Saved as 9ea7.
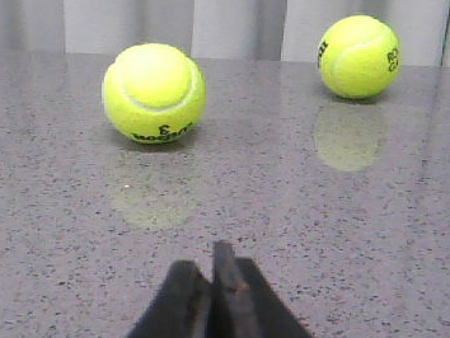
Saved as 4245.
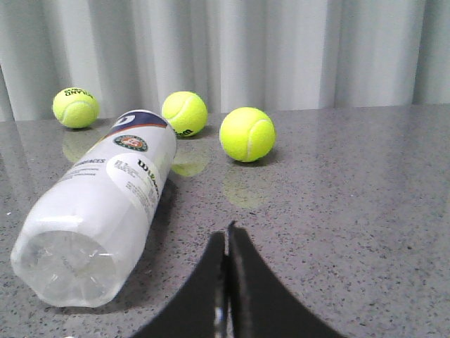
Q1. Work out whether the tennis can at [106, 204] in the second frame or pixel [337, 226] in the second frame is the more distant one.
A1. I'd go with pixel [337, 226] in the second frame.

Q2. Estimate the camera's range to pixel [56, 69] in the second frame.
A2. Estimated at 62.7 cm.

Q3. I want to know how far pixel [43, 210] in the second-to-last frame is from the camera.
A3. Looks like 32.0 cm.

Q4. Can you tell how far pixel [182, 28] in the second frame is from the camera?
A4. Close to 59.8 cm.

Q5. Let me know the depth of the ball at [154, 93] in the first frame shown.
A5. It's roughly 37.1 cm from the lens.

